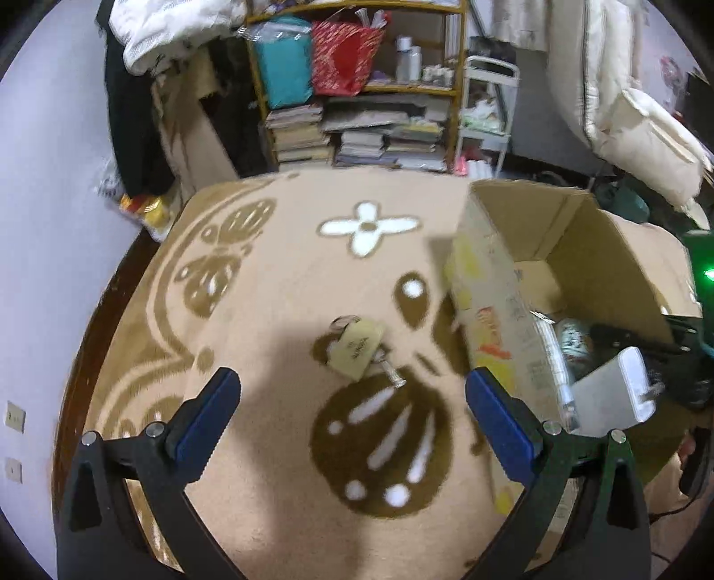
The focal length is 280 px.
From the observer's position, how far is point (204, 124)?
0.705m

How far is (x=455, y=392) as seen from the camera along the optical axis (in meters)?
0.204

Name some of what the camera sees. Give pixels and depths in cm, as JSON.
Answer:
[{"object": "padlock", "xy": [357, 346], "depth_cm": 22.2}, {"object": "blanket", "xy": [286, 312], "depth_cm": 25.4}]

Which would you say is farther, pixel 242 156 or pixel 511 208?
pixel 242 156

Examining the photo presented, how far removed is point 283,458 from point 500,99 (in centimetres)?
139.6

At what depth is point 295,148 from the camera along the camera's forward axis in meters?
0.909

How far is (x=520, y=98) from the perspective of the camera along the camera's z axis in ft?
2.763

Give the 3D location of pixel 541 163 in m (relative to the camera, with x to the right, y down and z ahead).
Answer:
(0.982, -0.667, 1.072)

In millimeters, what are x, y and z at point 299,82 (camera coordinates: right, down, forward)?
(-168, -660, 678)

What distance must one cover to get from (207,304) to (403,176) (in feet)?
1.068

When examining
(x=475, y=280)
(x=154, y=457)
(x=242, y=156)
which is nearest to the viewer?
(x=154, y=457)

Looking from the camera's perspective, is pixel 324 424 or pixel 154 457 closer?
pixel 154 457

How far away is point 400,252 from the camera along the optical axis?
288mm

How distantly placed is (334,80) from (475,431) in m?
0.912

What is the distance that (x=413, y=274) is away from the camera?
0.269 metres

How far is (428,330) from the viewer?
0.235m

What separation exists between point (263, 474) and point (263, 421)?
45 millimetres

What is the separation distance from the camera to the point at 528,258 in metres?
0.266
